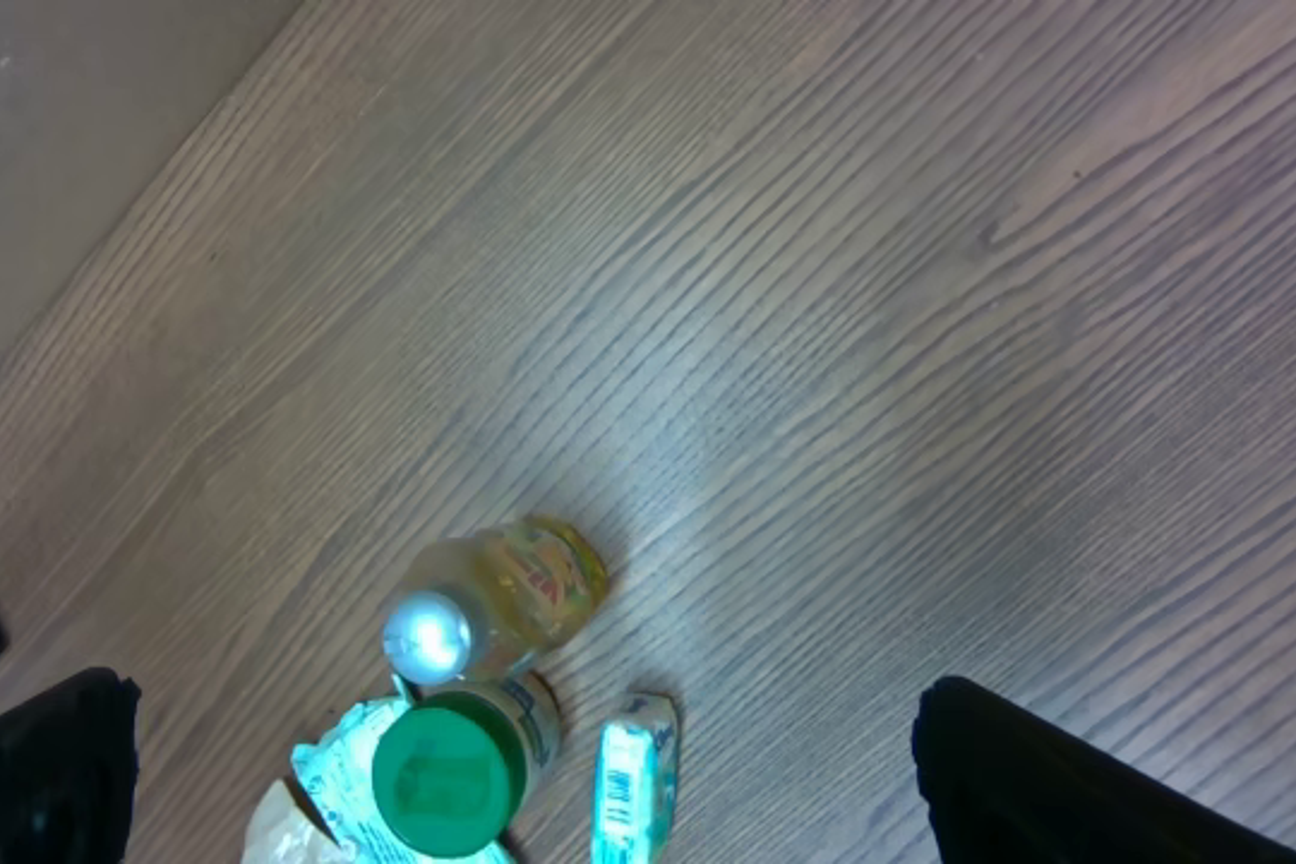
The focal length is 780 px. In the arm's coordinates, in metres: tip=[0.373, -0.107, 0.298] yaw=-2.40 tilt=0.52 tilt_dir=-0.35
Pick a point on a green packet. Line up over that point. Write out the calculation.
Green packet: pixel (639, 735)
Spot straight below the gripper: (703, 518)
Offset right in the picture: about -0.024 m
Offset up in the picture: about -0.092 m
Picture right, in the arm's axes = (cos(yaw), sin(yaw)) = (cos(-2.40), sin(-2.40)) = (-0.737, -0.675)
Picture up, in the arm's axes = (-sin(yaw), cos(yaw)) = (0.675, -0.737)
Move = offset right * picture right + offset up * picture up = -0.024 * (-0.737, -0.675) + (-0.092) * (0.675, -0.737) = (-0.044, 0.084) m
Goal = tip + move = (0.373, -0.107) + (-0.044, 0.084) = (0.329, -0.023) m
Distance to move = sqrt((-0.044)^2 + 0.084^2) = 0.095 m
Lined up already (within 0.02 m)? 0.095 >= 0.02, so no
